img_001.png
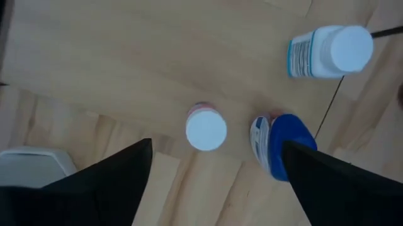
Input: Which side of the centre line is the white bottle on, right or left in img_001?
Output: right
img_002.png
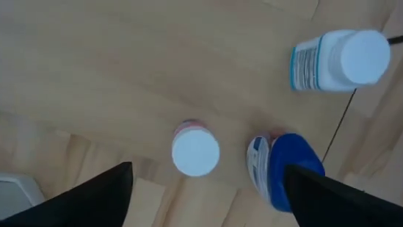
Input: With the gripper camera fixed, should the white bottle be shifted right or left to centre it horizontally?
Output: left
